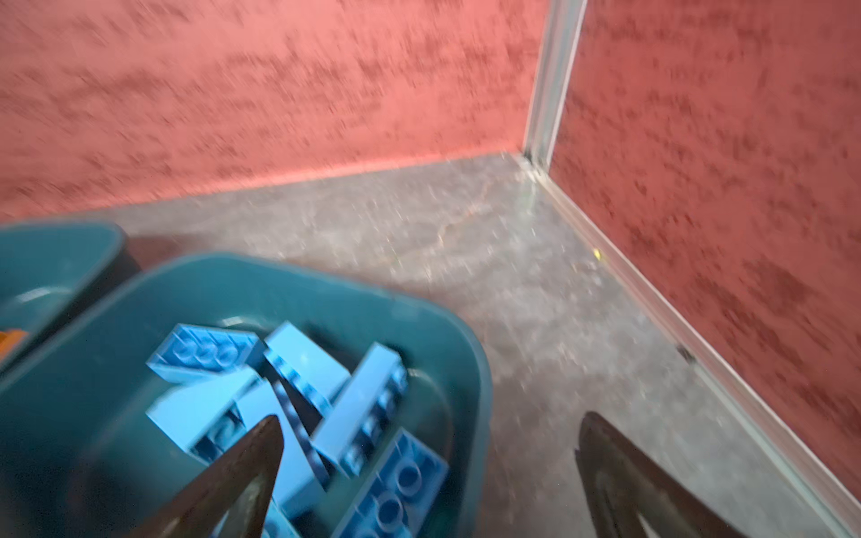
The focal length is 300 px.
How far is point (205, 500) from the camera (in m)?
0.066
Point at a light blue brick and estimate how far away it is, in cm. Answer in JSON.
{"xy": [348, 432], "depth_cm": 16.7}
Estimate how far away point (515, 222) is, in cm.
33.6
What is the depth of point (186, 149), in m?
0.404
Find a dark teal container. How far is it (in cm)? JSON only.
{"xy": [94, 467], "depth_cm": 18.0}
